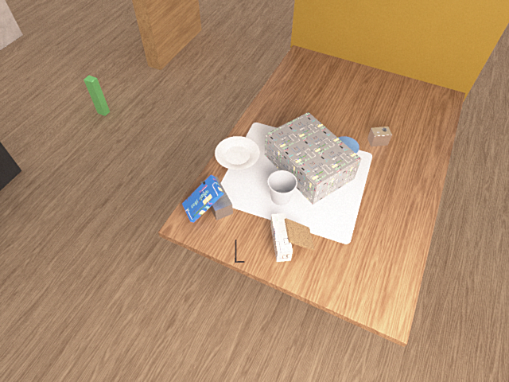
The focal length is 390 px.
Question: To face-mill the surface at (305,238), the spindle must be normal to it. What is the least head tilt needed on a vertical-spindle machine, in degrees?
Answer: 40 deg.

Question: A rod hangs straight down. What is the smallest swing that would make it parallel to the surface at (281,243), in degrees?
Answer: 90 deg.

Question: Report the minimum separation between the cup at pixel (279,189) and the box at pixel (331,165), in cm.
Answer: 1.9 cm.

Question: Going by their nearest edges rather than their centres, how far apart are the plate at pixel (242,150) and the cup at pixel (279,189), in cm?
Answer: 11.0 cm.

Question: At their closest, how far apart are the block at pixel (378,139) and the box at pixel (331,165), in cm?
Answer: 14.6 cm.

